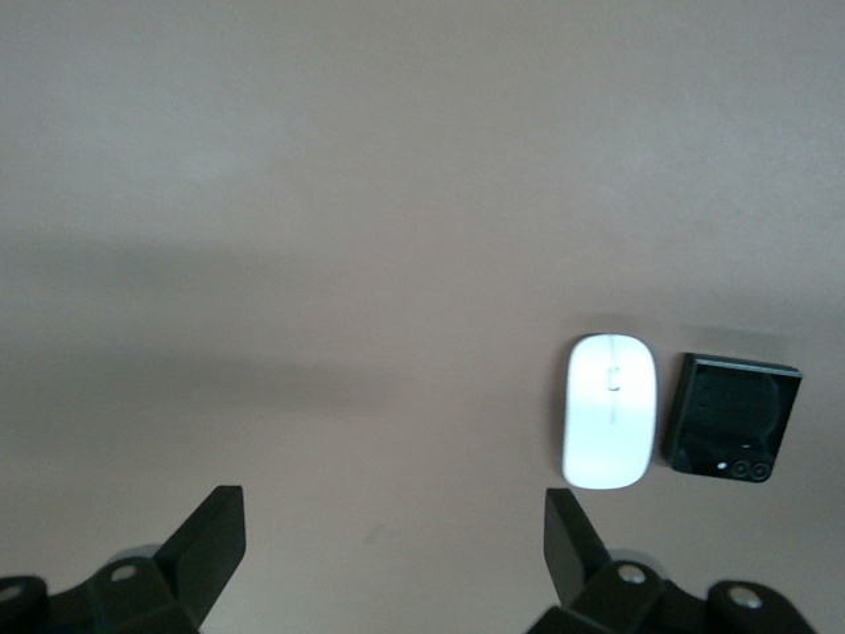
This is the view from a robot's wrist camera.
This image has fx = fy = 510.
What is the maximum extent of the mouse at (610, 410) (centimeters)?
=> 10.7 centimeters
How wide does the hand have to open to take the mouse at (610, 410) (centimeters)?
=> 6.0 centimeters
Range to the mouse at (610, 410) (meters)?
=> 0.333 meters
